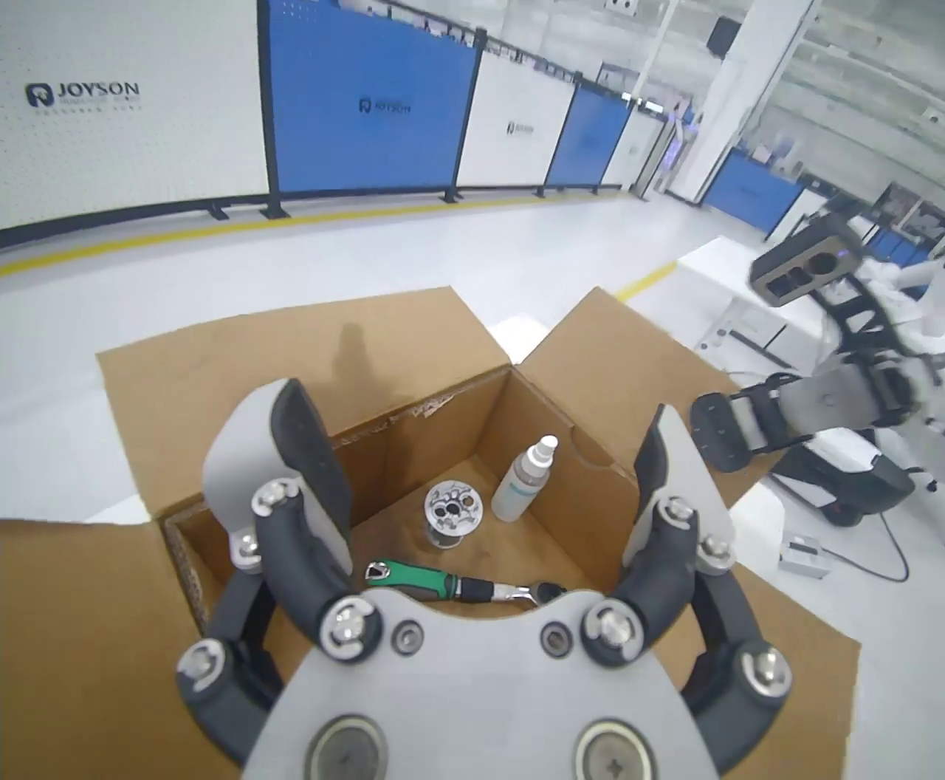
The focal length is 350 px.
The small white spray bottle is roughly 3.8cm across.
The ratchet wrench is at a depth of 32.8cm.
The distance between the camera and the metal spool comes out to 35.2cm.
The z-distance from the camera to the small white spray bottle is 35.3cm.
